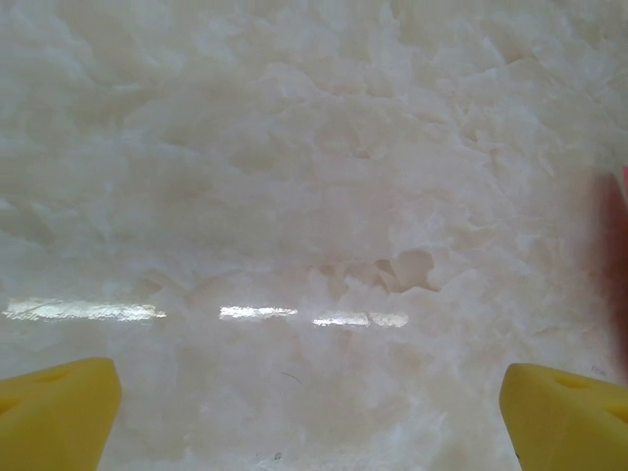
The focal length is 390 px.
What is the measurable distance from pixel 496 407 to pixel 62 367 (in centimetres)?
24.7

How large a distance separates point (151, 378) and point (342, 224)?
13.2cm

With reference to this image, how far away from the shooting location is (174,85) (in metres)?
0.21

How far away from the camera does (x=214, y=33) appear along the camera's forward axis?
8.87 inches

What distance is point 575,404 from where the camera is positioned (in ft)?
0.23

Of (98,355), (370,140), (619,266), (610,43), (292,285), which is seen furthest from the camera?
(610,43)

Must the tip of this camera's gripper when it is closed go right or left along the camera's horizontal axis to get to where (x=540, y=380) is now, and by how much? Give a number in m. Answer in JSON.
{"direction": "right", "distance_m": 0.048}

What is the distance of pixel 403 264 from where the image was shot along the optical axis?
23.8cm

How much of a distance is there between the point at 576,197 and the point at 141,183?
0.30m

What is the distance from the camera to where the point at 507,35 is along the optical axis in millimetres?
293

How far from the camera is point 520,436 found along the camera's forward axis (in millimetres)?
86

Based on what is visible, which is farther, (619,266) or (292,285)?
(619,266)

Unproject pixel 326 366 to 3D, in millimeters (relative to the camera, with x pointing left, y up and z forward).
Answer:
(-10, -71, 215)

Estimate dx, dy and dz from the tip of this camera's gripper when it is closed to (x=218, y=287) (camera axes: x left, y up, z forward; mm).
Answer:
(48, 8, 111)

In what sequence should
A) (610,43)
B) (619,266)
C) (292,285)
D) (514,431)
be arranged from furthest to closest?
1. (610,43)
2. (619,266)
3. (292,285)
4. (514,431)

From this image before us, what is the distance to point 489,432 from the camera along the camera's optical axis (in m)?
0.24

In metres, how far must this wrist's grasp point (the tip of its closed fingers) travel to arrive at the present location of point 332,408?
0.13

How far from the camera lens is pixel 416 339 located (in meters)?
0.23

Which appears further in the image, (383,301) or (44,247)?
(383,301)

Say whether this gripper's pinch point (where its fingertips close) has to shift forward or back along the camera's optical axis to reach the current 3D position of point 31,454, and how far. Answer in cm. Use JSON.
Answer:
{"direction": "back", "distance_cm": 2.7}

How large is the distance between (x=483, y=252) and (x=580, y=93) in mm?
169

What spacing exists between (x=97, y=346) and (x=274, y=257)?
98 mm

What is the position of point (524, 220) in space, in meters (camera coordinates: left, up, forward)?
(-0.153, 0.013, 0.271)

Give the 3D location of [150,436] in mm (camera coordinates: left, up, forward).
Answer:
(76, -96, 186)

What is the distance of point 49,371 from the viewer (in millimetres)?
83

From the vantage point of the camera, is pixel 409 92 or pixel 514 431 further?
pixel 409 92

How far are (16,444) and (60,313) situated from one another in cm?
13.9
